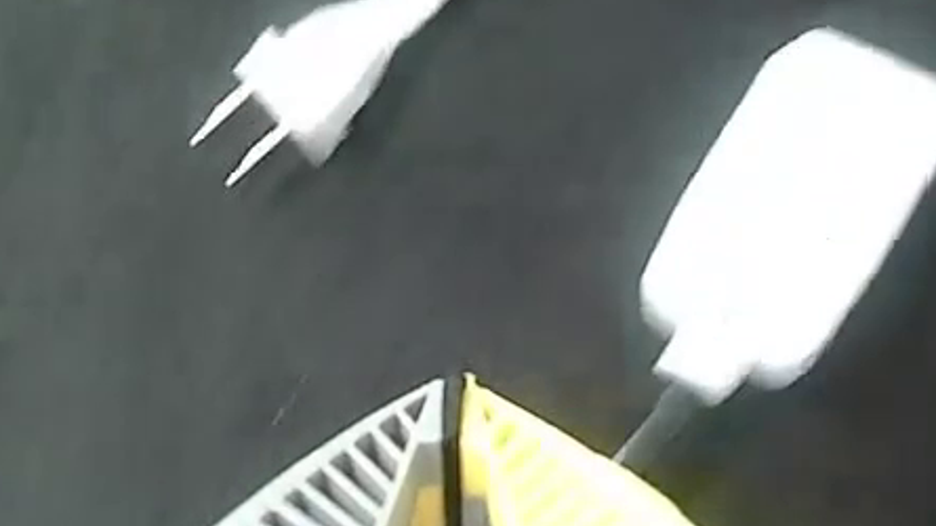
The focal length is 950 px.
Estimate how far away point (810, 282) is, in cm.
14.7
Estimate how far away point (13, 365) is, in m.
0.192
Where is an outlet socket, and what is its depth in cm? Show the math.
Location: (808, 211)
Edge pixels: (701, 163), (876, 271)
Size in the image = sqrt((876 - 701)^2 + (271 - 163)^2) = 206 px
Physical size ≈ 3.3 cm
Depth = focal length * physical size / size in the image = 950 * 3.3 / 206 = 15.2 cm
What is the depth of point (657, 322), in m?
0.167
